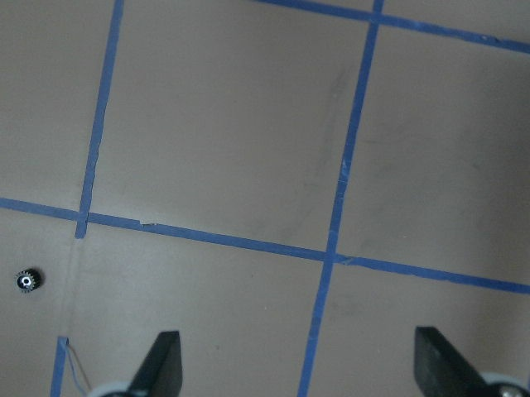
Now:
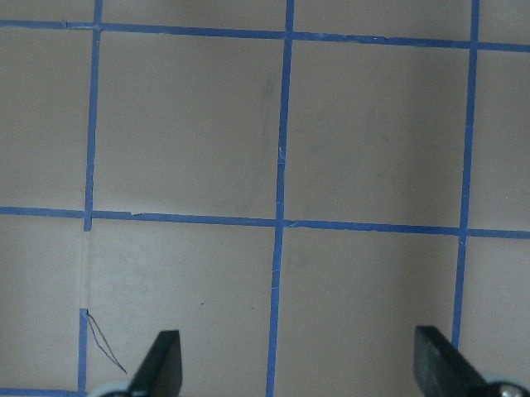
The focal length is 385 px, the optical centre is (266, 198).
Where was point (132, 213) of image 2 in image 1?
[142, 223]
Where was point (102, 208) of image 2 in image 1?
[102, 211]
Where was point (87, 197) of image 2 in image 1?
[84, 194]
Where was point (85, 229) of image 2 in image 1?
[77, 235]
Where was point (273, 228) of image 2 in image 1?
[321, 263]
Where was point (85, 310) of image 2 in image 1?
[65, 339]
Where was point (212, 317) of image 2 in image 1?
[228, 366]
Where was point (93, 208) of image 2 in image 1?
[91, 210]
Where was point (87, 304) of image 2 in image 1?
[68, 332]
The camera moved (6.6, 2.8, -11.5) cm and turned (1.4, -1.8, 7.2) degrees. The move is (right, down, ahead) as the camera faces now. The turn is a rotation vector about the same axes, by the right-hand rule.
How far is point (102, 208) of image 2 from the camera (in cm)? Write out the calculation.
In image 1: (102, 211)
Lens distortion: small
Corrected for the turn = (102, 211) rotated by (-1.4, 1.8, -7.2) degrees = (119, 240)
Shift in y = 240 - 208 = 32 px
Pixels from centre = 240 - 198 = 42 px
Depth = (focal length · move down - pixels from centre · move ahead) / shift = (385 · 2.8 - 42 · (-11.5)) / 32 = (1078 - (-483)) / 32 = 1561 / 32 = 48.8 cm
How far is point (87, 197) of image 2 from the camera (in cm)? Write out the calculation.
In image 1: (84, 194)
Lens distortion: small
Corrected for the turn = (84, 194) rotated by (-1.4, 1.8, -7.2) degrees = (100, 225)
Shift in y = 225 - 197 = 28 px
Pixels from centre = 225 - 198 = 27 px
Depth = (focal length · move down - pixels from centre · move ahead) / shift = (385 · 2.8 - 27 · (-11.5)) / 28 = (1078 - (-310.5)) / 28 = 1388.5 / 28 = 49.6 cm
